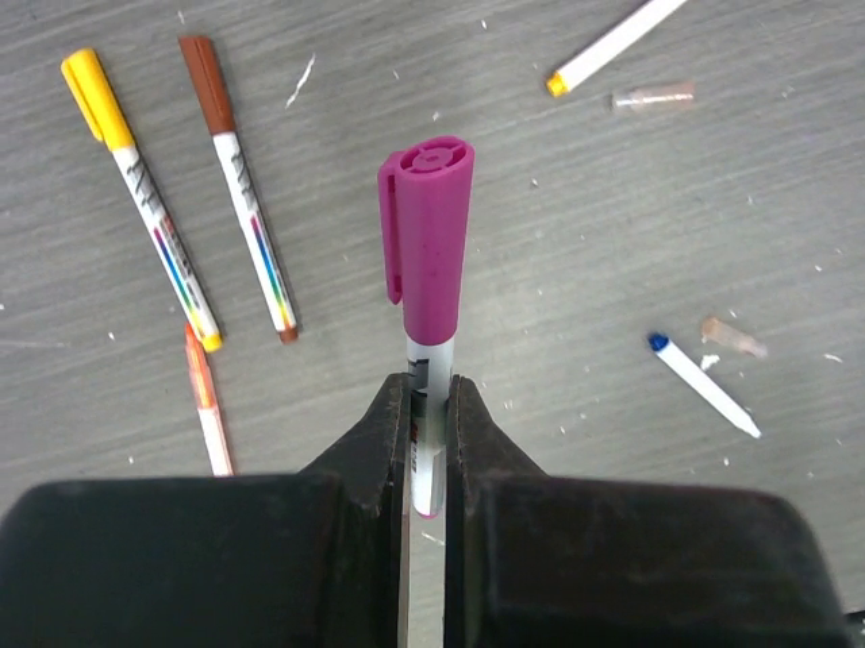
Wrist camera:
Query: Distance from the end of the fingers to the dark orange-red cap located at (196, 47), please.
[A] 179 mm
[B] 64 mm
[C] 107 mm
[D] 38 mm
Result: [A]
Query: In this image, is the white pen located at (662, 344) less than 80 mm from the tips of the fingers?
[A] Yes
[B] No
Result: [B]
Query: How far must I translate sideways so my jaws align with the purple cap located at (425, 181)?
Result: 1 mm to the right
